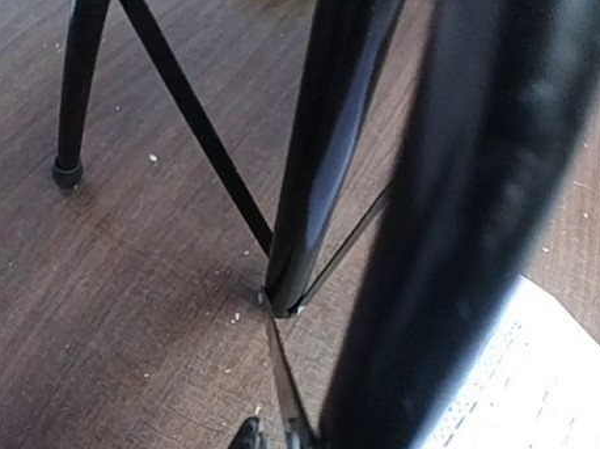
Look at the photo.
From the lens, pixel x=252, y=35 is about 0.336 meters away.
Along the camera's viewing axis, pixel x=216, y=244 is 0.239 meters out.
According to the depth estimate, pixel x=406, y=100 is 0.325 meters from the camera.
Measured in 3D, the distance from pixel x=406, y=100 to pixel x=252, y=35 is 0.135 meters.
